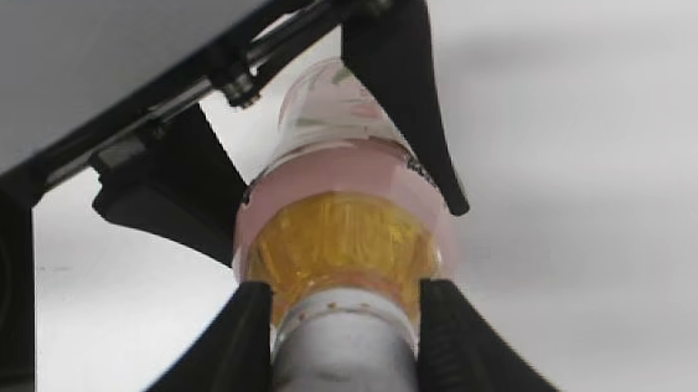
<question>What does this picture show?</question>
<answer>A bottle with a pink label and amber contents sits between the black fingers of a gripper, with the camera's own dark gripper fingers at the bottom on either side of its silvery cap.</answer>
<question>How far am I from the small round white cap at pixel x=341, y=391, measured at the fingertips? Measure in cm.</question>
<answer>2.1 centimetres</answer>
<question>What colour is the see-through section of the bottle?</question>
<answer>Golden yellow or amber</answer>
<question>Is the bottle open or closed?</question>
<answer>Closed</answer>
